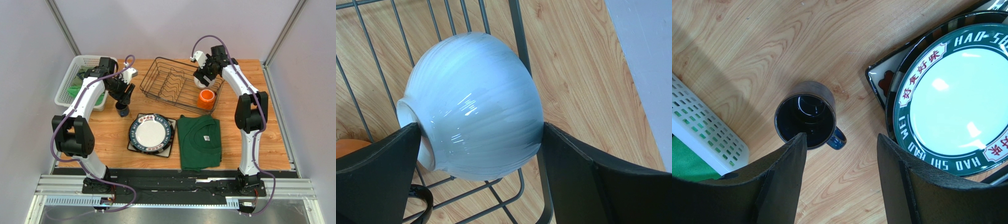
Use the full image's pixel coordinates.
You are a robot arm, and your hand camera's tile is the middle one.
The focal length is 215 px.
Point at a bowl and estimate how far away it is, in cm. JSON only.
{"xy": [479, 105], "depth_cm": 12.0}
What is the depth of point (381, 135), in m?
0.23
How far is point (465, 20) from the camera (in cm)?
22.4
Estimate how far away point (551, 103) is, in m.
0.28
